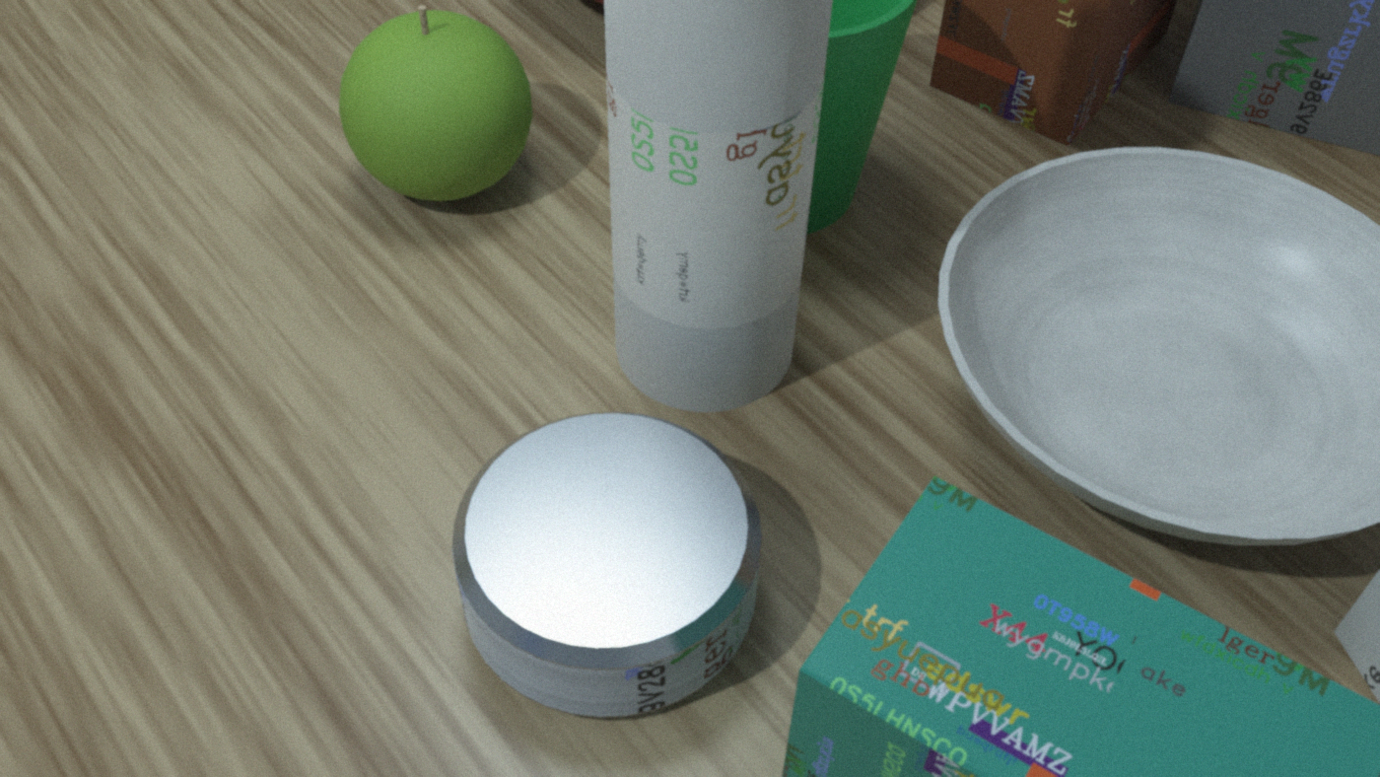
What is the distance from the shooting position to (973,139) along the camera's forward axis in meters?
0.539

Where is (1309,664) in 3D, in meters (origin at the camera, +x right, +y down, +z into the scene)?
(0.176, 0.078, 0.392)

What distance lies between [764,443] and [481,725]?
5.01 inches

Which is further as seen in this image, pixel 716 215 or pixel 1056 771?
pixel 716 215

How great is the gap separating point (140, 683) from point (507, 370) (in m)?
0.148

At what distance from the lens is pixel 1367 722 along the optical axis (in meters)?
0.296

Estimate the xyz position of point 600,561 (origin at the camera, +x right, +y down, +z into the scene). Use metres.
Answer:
(-0.024, 0.046, 0.368)

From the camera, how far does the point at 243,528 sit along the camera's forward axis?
16.34 inches

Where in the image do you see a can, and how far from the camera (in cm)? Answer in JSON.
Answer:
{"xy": [607, 563], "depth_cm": 36.8}

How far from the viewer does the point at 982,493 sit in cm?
42.9

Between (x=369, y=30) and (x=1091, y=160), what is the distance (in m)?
0.300

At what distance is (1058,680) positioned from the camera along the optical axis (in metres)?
0.301

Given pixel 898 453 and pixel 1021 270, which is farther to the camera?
pixel 1021 270

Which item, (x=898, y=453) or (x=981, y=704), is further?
(x=898, y=453)

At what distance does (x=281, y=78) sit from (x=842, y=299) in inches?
9.79

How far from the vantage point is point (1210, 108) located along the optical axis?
0.550 m

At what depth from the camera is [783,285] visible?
0.417 metres

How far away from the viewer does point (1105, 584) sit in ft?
1.040
